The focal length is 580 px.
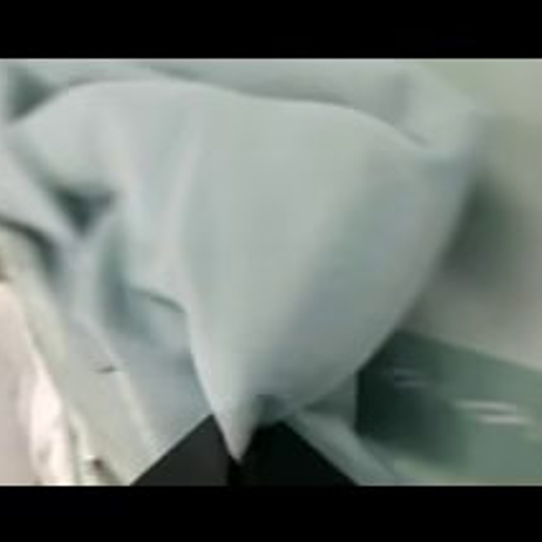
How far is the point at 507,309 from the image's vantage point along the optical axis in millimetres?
154

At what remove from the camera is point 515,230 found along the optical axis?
144 mm

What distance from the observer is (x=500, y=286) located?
153 millimetres

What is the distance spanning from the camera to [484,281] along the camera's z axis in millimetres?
156
